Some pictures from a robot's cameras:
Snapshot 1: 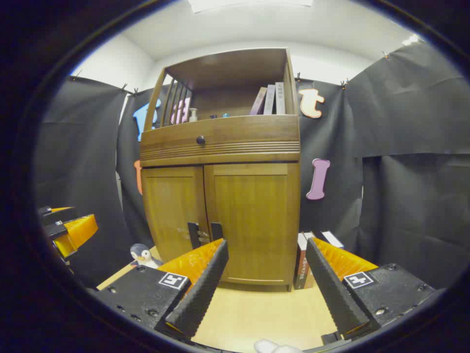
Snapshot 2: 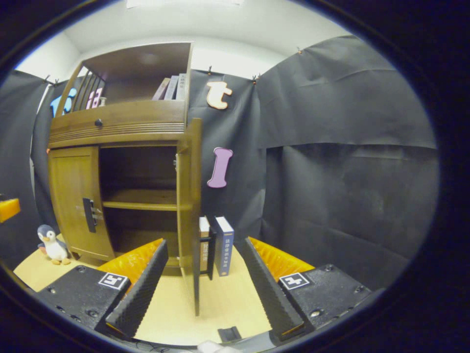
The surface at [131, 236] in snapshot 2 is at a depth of 62.8 cm.
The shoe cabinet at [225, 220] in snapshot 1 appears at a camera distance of 46.6 cm.
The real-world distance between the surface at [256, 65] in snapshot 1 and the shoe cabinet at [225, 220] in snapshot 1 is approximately 79.7 cm.
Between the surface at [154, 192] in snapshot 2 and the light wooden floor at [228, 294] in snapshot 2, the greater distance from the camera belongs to the surface at [154, 192] in snapshot 2.
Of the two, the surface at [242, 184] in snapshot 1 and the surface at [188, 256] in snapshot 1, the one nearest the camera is the surface at [188, 256] in snapshot 1.
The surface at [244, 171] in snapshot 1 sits 44.0 cm from the camera.
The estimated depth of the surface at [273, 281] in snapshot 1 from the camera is 45.6 cm.
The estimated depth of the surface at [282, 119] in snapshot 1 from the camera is 41.2 cm.
